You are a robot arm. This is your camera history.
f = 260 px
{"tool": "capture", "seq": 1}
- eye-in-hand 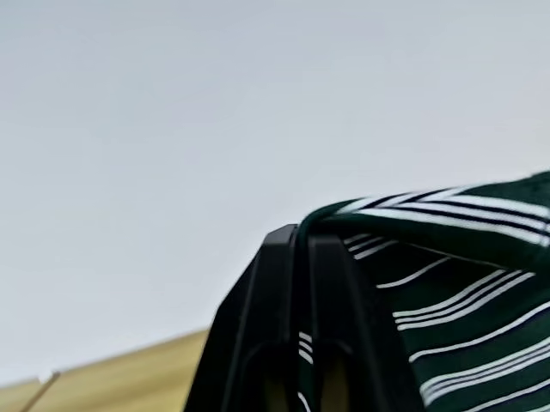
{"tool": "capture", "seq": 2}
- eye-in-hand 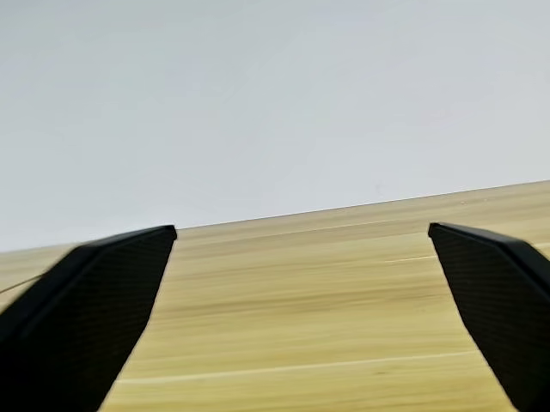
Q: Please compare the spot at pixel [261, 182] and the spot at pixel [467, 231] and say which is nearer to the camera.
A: The spot at pixel [467, 231].
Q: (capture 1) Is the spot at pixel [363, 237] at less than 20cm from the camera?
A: Yes.
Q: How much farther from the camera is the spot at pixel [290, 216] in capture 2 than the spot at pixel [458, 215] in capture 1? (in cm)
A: 55.6cm.
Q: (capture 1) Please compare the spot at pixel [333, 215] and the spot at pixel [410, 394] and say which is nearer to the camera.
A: The spot at pixel [410, 394].
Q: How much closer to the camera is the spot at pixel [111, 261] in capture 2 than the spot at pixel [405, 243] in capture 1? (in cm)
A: 2.7cm.
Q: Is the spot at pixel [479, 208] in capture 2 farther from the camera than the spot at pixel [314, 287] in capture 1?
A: Yes.
